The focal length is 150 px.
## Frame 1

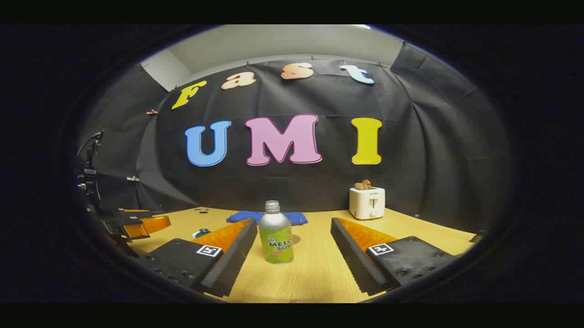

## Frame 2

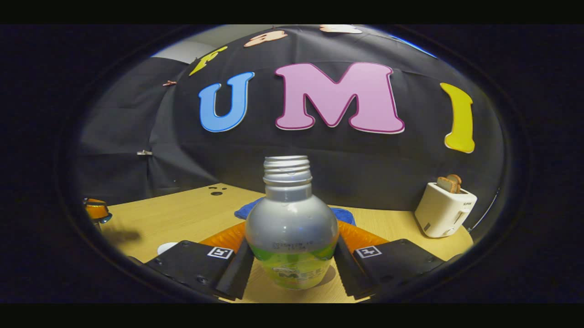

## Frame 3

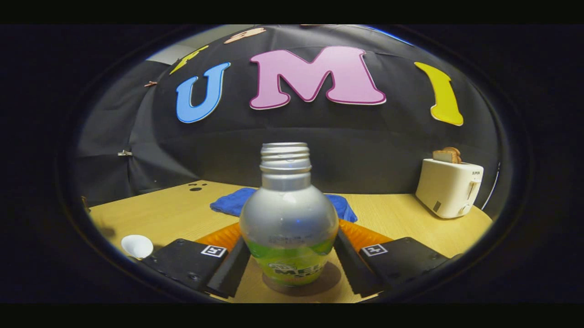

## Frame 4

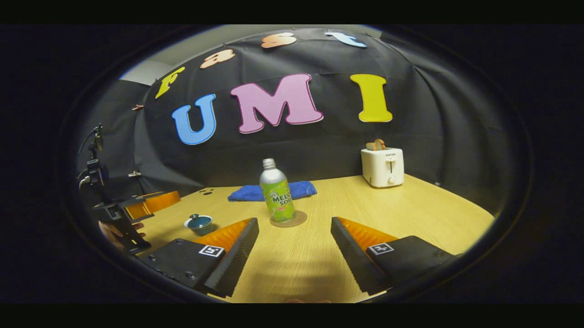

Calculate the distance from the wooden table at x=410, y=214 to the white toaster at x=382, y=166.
Roughly 0.229 m
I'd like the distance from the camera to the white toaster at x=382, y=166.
Roughly 0.436 m
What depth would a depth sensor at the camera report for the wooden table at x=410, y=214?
Roughly 0.258 m
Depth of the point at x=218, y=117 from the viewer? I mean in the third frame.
Roughly 0.479 m
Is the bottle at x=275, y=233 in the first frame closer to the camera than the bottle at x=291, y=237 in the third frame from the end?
No
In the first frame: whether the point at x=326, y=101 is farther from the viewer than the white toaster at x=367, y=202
Yes
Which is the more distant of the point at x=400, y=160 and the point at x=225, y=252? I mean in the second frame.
The point at x=400, y=160
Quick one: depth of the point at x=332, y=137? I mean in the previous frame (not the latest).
Roughly 0.401 m
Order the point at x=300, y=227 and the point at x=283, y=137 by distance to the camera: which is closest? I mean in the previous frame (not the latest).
The point at x=300, y=227
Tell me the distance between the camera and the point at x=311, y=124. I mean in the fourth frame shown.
Roughly 0.593 m
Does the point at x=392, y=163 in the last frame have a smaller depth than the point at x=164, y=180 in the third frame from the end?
Yes
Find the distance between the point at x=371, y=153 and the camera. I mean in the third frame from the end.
Roughly 0.391 m
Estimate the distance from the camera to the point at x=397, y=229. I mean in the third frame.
Roughly 0.201 m
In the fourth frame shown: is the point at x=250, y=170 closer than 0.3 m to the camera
No
